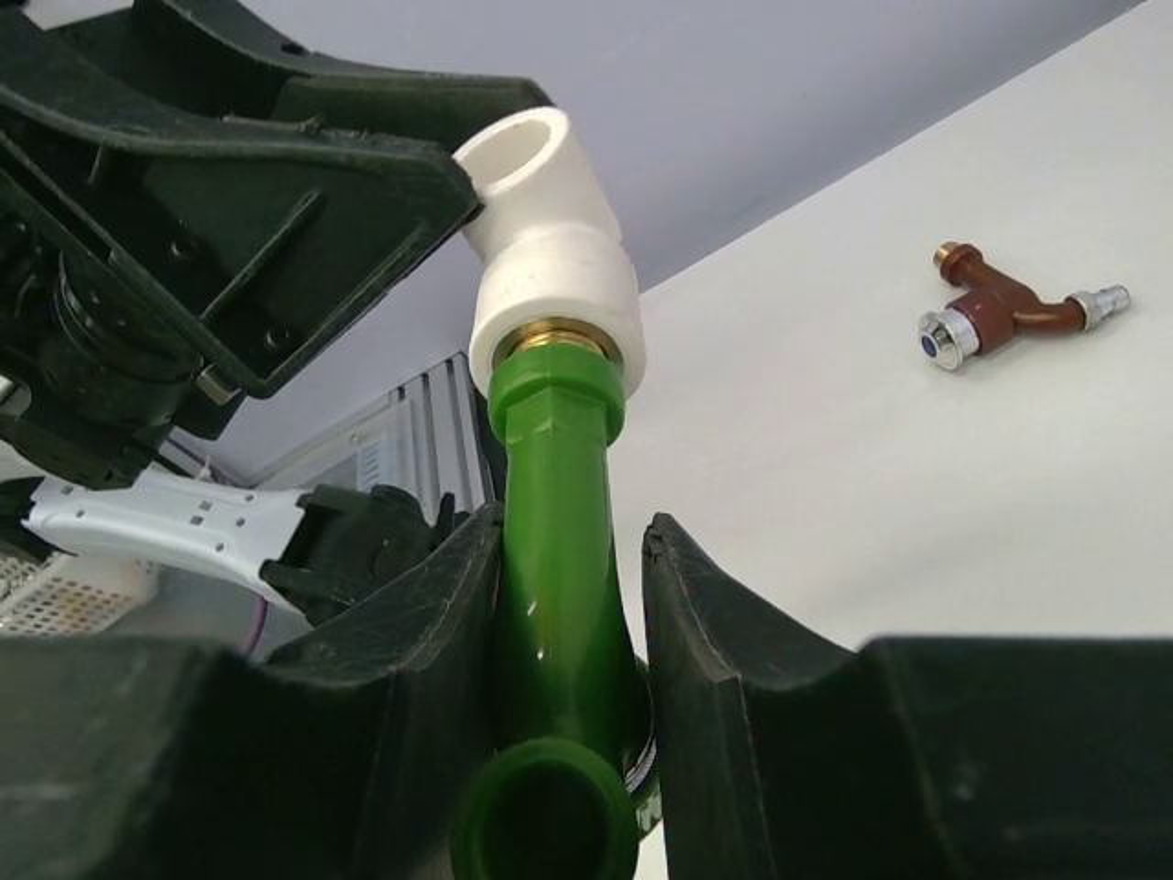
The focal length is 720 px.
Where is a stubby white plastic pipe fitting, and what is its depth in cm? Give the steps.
Pixel: (547, 239)
Endpoints: (483, 260), (623, 250)
Apparent span = √((623 − 483)² + (260 − 250)²) = 140 px
Physical span ≈ 3.0 cm
Distance from the camera = focal length × physical span ÷ apparent span = 720 × 3.0 ÷ 140 = 15.4 cm
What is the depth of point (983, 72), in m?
0.640
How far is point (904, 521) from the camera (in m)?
0.404
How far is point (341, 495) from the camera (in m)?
0.418
